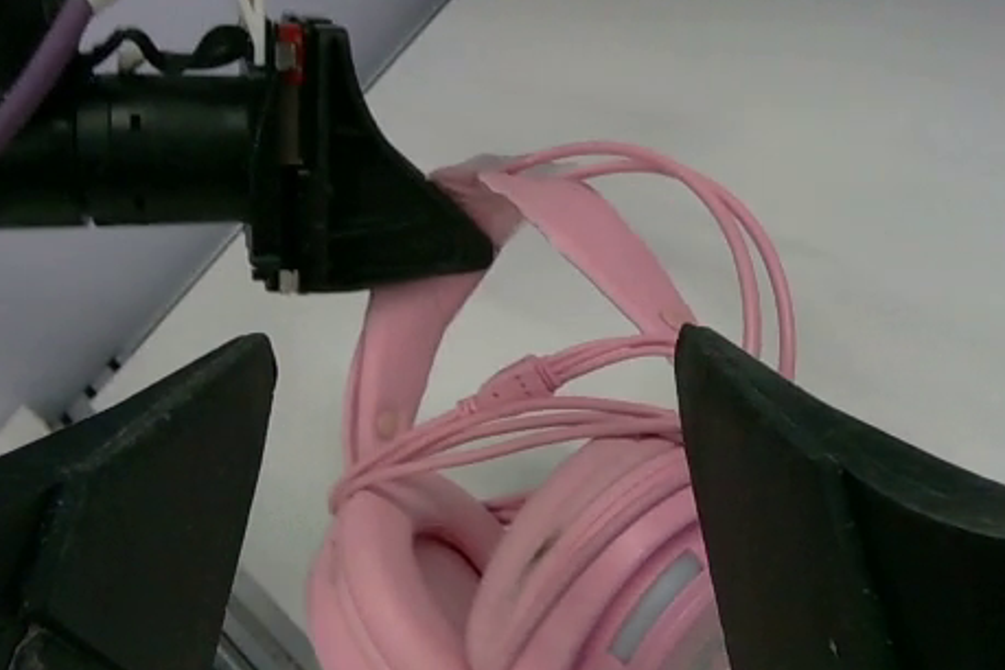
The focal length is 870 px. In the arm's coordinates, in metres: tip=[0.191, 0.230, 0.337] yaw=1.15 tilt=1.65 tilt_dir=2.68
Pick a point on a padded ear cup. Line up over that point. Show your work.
Padded ear cup: pixel (622, 660)
Going straight down, the gripper lands at: (678, 600)
Error right in the image ~ -0.020 m
Error up in the image ~ -0.010 m
Image right, in the arm's axes = (cos(yaw), sin(yaw)) = (cos(1.15), sin(1.15)) = (0.408, 0.913)
Image up, in the arm's axes = (-sin(yaw), cos(yaw)) = (-0.913, 0.408)
Move = error right * image right + error up * image up = -0.020 * (0.408, 0.913) + (-0.010) * (-0.913, 0.408) = (0.001, -0.022) m
Goal = tip + move = (0.191, 0.230) + (0.001, -0.022) = (0.192, 0.208) m
Length of the move = sqrt(0.001**2 + (-0.022)**2) = 0.022 m
Lined up before moving (within 0.02 m)? 0.022 >= 0.02, so no
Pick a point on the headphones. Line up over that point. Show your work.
Headphones: pixel (539, 622)
Going straight down, the gripper lands at: (678, 600)
Error right in the image ~ -0.036 m
Error up in the image ~ -0.002 m
Image right, in the arm's axes = (cos(yaw), sin(yaw)) = (cos(1.15), sin(1.15)) = (0.408, 0.913)
Image up, in the arm's axes = (-sin(yaw), cos(yaw)) = (-0.913, 0.408)
Move = error right * image right + error up * image up = -0.036 * (0.408, 0.913) + (-0.002) * (-0.913, 0.408) = (-0.013, -0.034) m
Goal = tip + move = (0.191, 0.230) + (-0.013, -0.034) = (0.178, 0.196) m
Length of the move = sqrt((-0.013)**2 + (-0.034)**2) = 0.036 m
Lined up before moving (within 0.02 m)? 0.036 >= 0.02, so no
